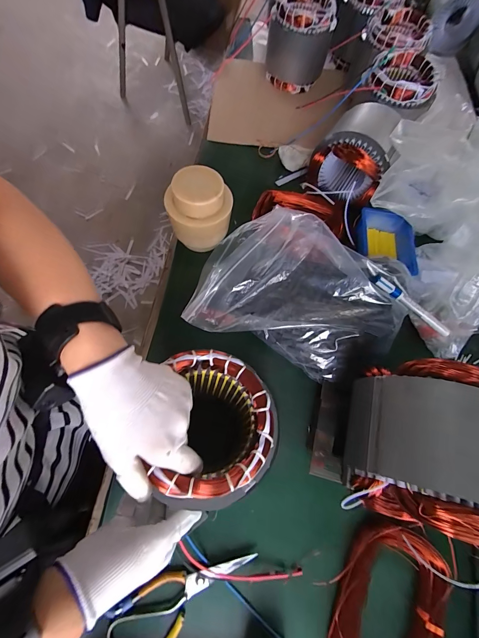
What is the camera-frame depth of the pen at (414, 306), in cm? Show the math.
Edges: (373, 276), (449, 333)
True span across the view ≈ 14.8 cm
Apparent span = √((449 − 373)² + (333 − 276)²) = 95 px
Focal length ≈ 290 px
Depth = focal length × true span / apparent span = 290 × 14.8 / 95 = 45.2 cm
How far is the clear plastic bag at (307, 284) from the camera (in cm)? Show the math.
Edges: (212, 251), (396, 335)
True span across the view ≈ 31.2 cm
Apparent span = √((396 − 212)² + (335 − 251)²) = 202 px
Depth = focal length × true span / apparent span = 290 × 31.2 / 202 = 44.8 cm
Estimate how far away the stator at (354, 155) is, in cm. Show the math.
Edges: (384, 104), (330, 198)
True span across the view ≈ 21.0 cm
Apparent span = √((384 − 330)² + (198 − 104)²) = 108 px
Depth = focal length × true span / apparent span = 290 × 21.0 / 108 = 56.4 cm
